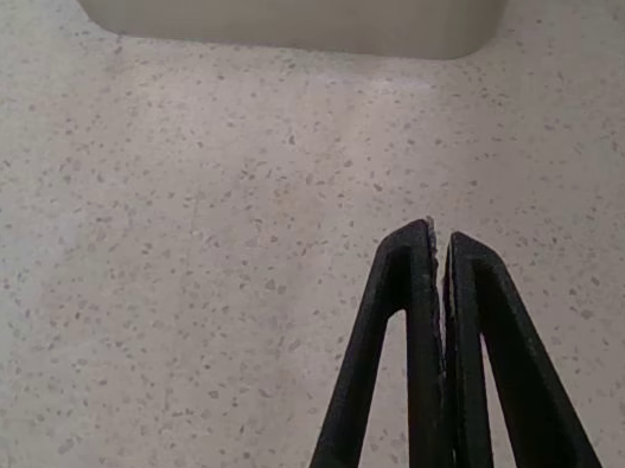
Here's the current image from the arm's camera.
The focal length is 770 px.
Which is the more faraway one, the spot at pixel (216, 406) or the spot at pixel (167, 202)?
The spot at pixel (167, 202).
Length of the straight line joining the spot at pixel (141, 114) and the spot at pixel (517, 181)?
About 17 cm.
Work out how far the spot at pixel (367, 78) is from the camera's viewpoint.
About 36 cm.
distance camera the spot at pixel (517, 181)
About 32 cm.
Estimate how far from the lens the spot at pixel (280, 204) is.
About 33 cm.
How far from the camera would you say the spot at pixel (141, 114) is?
About 36 cm.
Report the depth value at the spot at pixel (461, 17).
About 33 cm.
